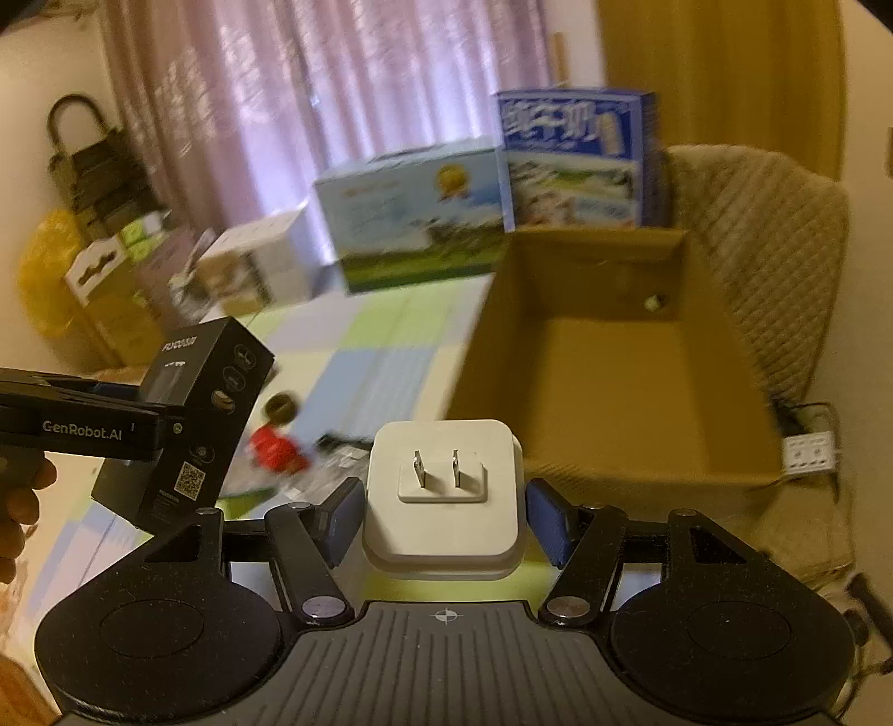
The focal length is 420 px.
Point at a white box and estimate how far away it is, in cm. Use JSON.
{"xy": [262, 263], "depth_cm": 62.4}
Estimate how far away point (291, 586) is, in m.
0.063
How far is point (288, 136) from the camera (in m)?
1.316
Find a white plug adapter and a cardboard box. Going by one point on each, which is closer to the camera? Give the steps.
White plug adapter: at (445, 487), depth ≈ 13.1 cm
Cardboard box: at (413, 215), depth ≈ 57.3 cm
Compare the depths: 13.1 < 57.3
Closer to the camera: white plug adapter
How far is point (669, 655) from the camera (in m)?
0.042
